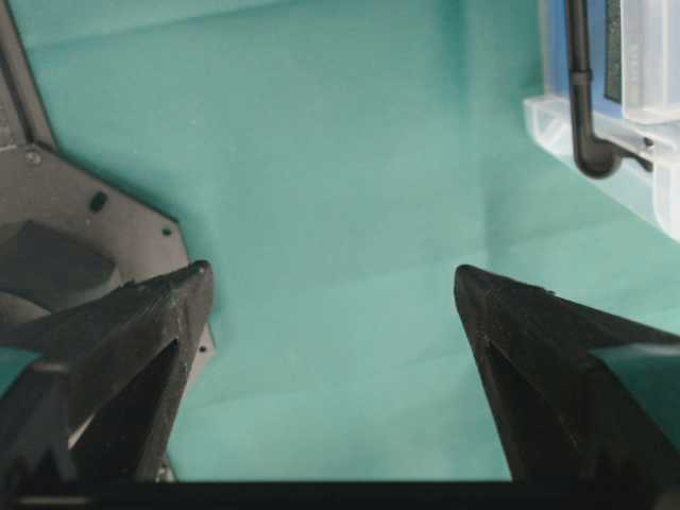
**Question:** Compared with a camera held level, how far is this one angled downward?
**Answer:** 65 degrees.

